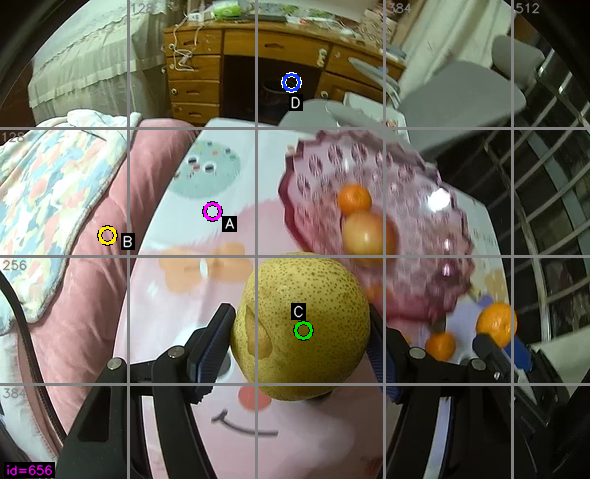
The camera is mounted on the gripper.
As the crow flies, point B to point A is 30 centimeters.
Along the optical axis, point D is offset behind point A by 95 centimeters.
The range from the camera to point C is 8 centimeters.
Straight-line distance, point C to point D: 163 centimeters.
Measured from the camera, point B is 36 centimeters away.
